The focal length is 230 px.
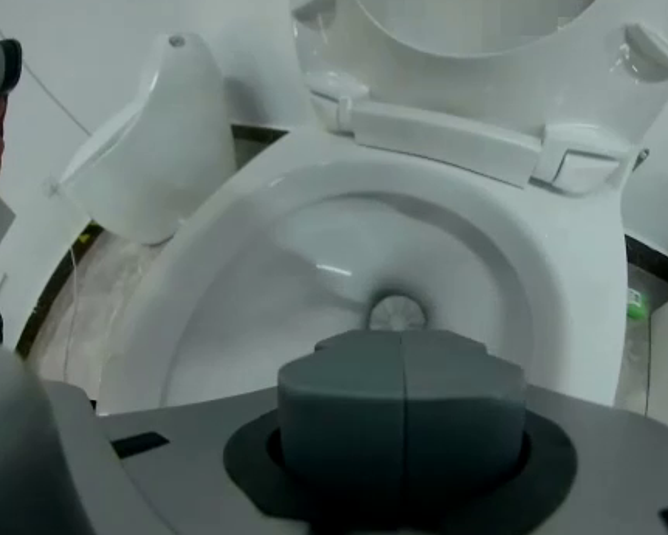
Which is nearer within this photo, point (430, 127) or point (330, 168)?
point (430, 127)

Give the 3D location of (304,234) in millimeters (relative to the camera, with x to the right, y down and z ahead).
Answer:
(-33, -36, 263)

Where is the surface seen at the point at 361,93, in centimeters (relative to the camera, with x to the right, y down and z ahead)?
(1.9, -17.3, 19.9)

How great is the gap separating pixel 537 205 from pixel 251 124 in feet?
4.00

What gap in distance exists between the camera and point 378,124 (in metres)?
0.20

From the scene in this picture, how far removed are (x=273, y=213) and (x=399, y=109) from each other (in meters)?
0.16

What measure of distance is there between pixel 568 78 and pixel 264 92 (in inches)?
40.44

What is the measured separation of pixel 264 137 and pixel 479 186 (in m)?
1.10

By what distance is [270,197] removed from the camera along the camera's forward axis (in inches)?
9.10

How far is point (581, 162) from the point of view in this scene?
105 mm

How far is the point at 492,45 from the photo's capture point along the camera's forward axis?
0.10 metres

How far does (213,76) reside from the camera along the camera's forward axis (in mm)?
660

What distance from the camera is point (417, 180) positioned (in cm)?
20.1

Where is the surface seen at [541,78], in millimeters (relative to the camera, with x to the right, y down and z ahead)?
(138, -139, 92)

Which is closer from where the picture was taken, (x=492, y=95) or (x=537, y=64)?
(x=537, y=64)

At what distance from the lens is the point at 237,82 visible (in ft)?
2.78

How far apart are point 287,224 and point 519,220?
0.726ft

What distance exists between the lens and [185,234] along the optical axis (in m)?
0.21

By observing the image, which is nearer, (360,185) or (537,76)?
(537,76)

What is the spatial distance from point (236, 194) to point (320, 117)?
0.13 meters

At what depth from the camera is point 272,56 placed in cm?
65.8
